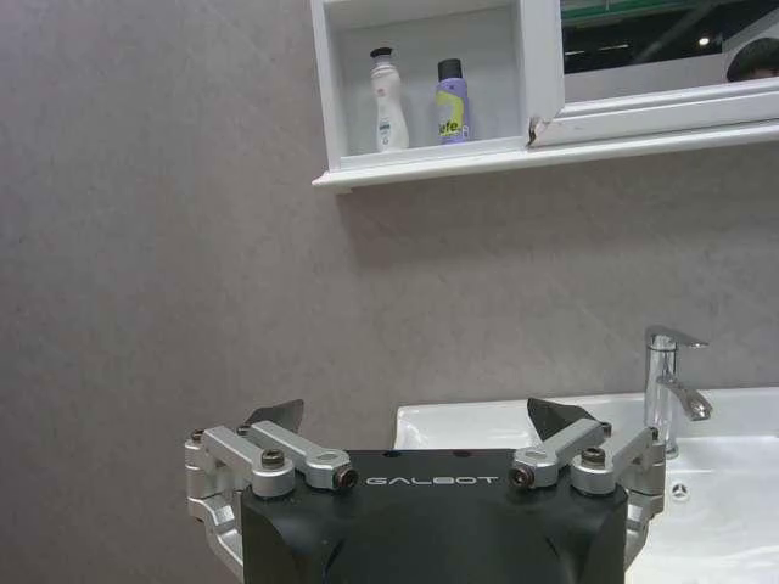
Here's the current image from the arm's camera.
Question: For my lab report, what is the width of the purple bottle located at x=453, y=108, in m?
Answer: About 0.044 m

Question: How long is the purple bottle located at x=453, y=108 at its longest point, in m?
Answer: About 0.114 m

Question: Could you estimate how far the purple bottle located at x=453, y=108 is from the camera, in m?
Answer: About 0.666 m

